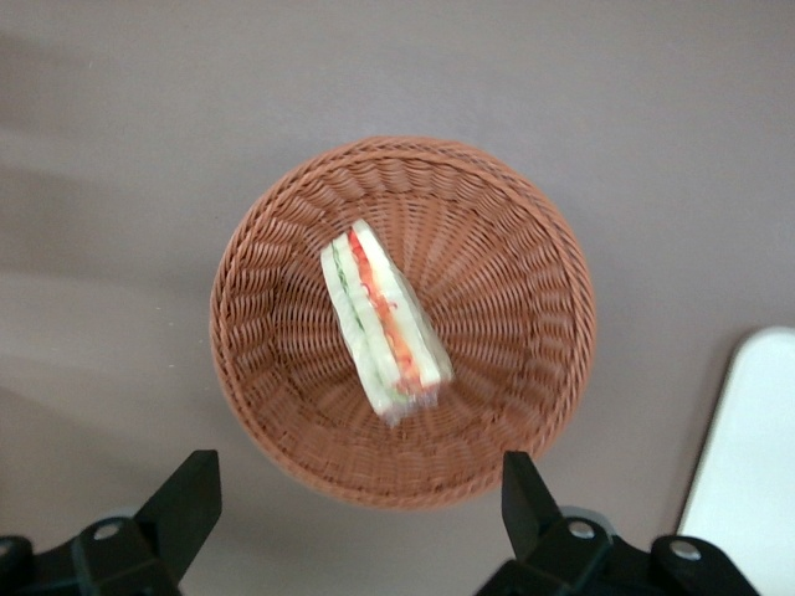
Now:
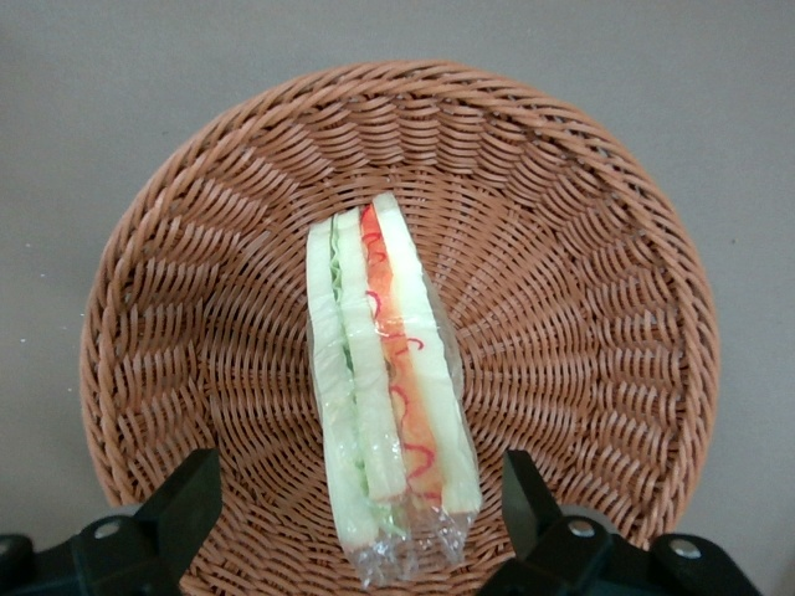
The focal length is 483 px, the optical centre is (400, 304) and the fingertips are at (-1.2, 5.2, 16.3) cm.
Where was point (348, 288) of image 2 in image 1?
[350, 284]
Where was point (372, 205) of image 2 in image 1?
[352, 229]
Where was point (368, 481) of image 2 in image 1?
[382, 380]
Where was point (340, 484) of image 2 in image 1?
[369, 384]
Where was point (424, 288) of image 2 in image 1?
[391, 273]
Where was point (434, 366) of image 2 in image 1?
[404, 315]
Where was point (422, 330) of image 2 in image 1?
[396, 297]
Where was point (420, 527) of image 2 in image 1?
[412, 394]
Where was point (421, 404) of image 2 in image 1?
[401, 336]
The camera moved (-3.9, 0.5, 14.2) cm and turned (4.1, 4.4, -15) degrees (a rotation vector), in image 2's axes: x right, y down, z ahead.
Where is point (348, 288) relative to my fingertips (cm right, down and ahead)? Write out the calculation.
Same point in image 1: (350, 284)
Lens distortion: small
Corrected for the turn = (350, 284) rotated by (-4.1, -4.4, 15) degrees = (315, 301)
Parallax in x = 315 - 348 = -33 px
Pixels from centre = 315 - 400 = -85 px
Depth = (focal length × move right - pixels from centre × move ahead) / parallax = (483 × (-3.9) - (-85) × 14.2) / (-33) = (-1883.7 - (-1207)) / (-33) = -676.7 / (-33) = 20.5 cm
Right of the camera = (x - centre x) × depth / focal length = (348 - 400) × 20.5 / 483 = -2.2 cm
Down from the camera = (y - centre y) × depth / focal length = (288 - 304) × 20.5 / 483 = -0.7 cm
Offset = (right, down, depth) - fingertips = (-2.2, -0.7, 20.5) - (-1.2, 5.2, 16.3) = (-1.0, -5.9, 4.2) cm
Would closing now pinch that exact spot? no
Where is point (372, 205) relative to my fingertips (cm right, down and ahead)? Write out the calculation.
Same point in image 1: (352, 229)
Lens distortion: small
Corrected for the turn = (352, 229) rotated by (-4.1, -4.4, 15) degrees = (332, 249)
Parallax in y = 249 - 205 = 44 px
Pixels from centre = 249 - 304 = -55 px
Depth = (focal length × move down - pixels from centre × move ahead) / parallax = (483 × 0.5 - (-55) × 14.2) / 44 = (241.5 - (-781)) / 44 = 1022.5 / 44 = 23.2 cm
Right of the camera = (x - centre x) × depth / focal length = (372 - 400) × 23.2 / 483 = -1.3 cm
Down from the camera = (y - centre y) × depth / focal length = (205 - 304) × 23.2 / 483 = -4.8 cm
Offset = (right, down, depth) - fingertips = (-1.3, -4.8, 23.2) - (-1.2, 5.2, 16.3) = (-0.1, -10.0, 6.9) cm
Would closing now pinch that exact spot? no
